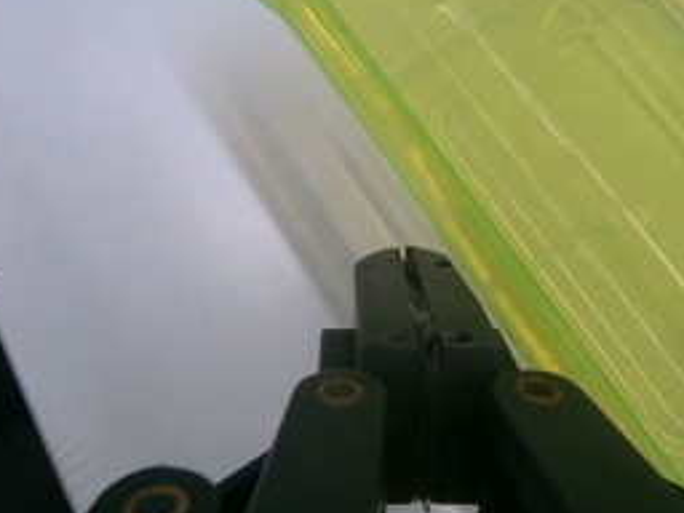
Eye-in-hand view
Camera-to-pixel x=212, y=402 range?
Roughly 13.1 cm.
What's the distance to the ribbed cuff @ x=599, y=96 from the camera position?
I can't spot any ribbed cuff.
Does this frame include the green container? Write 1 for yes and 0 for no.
1
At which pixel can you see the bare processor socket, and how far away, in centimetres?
I can't see the bare processor socket here.
